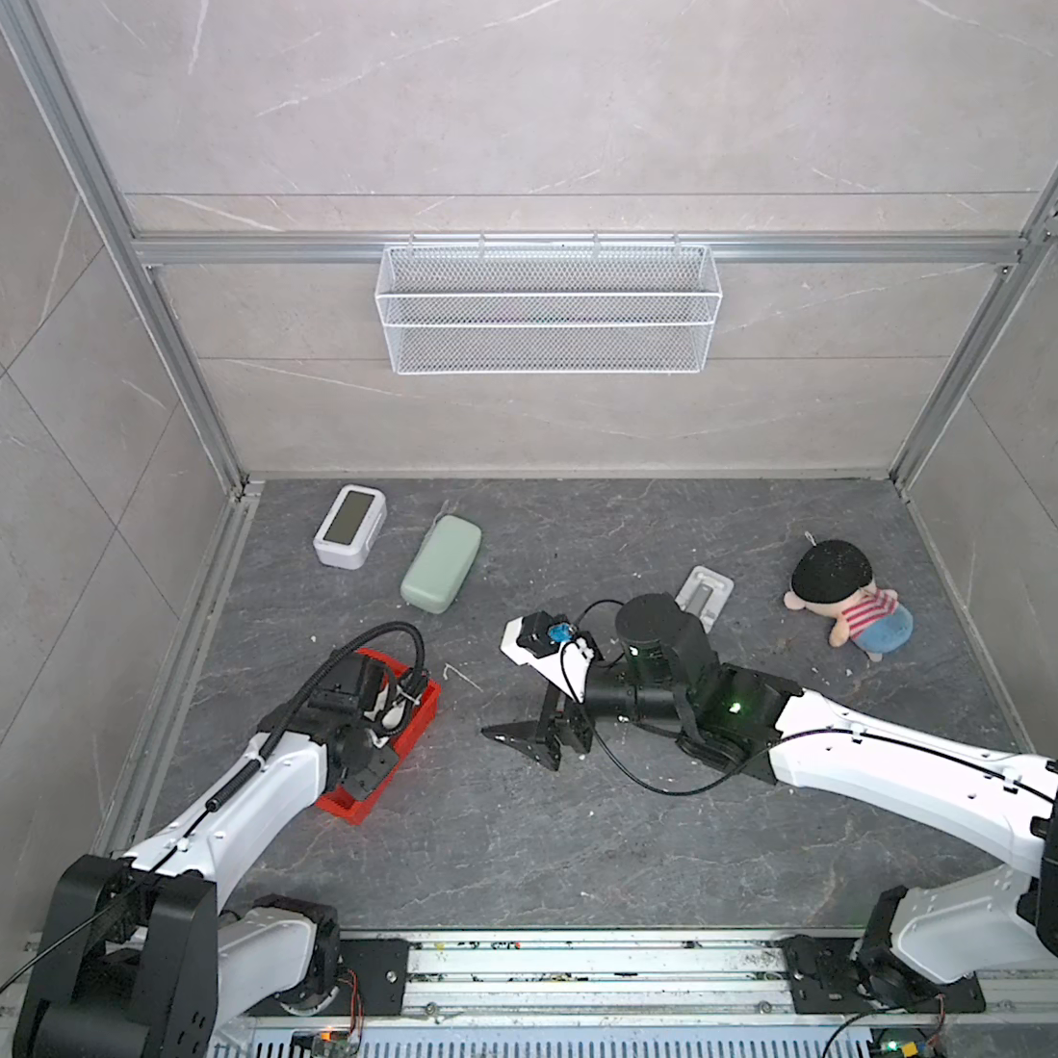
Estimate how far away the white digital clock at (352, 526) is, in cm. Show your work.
Endpoints: (331, 566), (372, 485)
Actual span ≈ 14.7 cm
Apparent span = sqrt((372 - 331)^2 + (566 - 485)^2) = 91 px
Focal length ≈ 700 px
Depth = focal length * actual span / apparent span = 700 * 14.7 / 91 = 113.1 cm
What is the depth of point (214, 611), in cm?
107.9
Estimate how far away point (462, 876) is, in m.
0.822
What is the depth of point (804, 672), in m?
1.001
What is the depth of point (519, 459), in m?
1.254
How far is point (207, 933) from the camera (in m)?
0.429
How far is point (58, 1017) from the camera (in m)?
0.410
